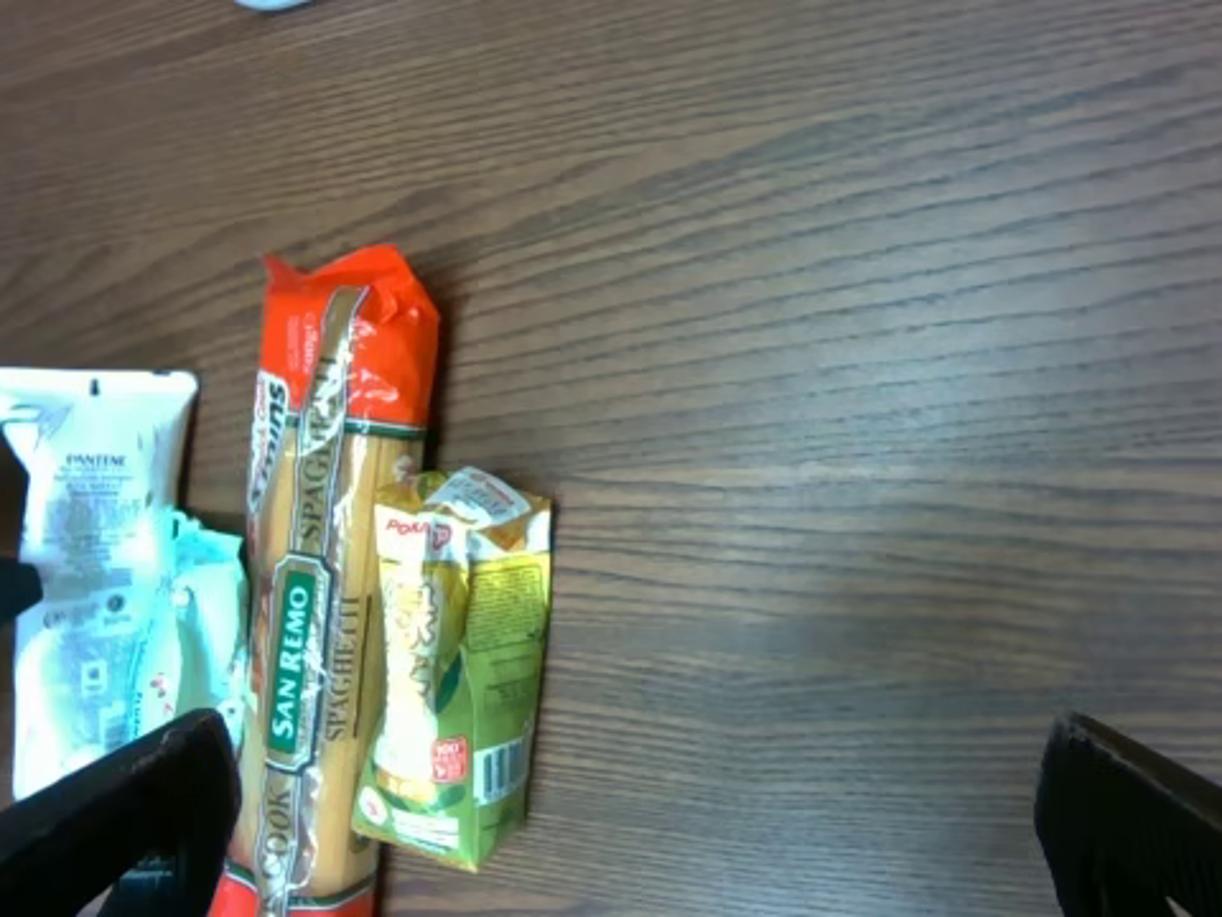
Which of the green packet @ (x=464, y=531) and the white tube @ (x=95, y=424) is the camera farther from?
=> the white tube
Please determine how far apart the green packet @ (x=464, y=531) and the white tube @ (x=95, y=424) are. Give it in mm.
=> Looks like 182 mm.
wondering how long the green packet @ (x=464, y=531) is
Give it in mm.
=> It's 136 mm long.
